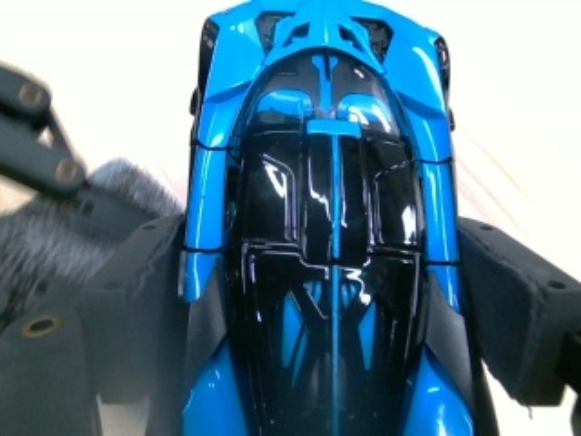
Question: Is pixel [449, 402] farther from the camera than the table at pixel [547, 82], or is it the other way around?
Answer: The table at pixel [547, 82].

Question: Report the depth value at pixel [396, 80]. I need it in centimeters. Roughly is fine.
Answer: Roughly 9 centimeters.

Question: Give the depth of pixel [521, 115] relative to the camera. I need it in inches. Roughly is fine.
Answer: Roughly 8 inches.

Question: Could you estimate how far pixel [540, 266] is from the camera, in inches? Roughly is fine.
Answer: Roughly 3 inches.

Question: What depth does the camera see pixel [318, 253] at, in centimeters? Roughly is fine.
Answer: Roughly 7 centimeters.

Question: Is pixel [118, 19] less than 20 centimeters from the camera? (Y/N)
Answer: N.

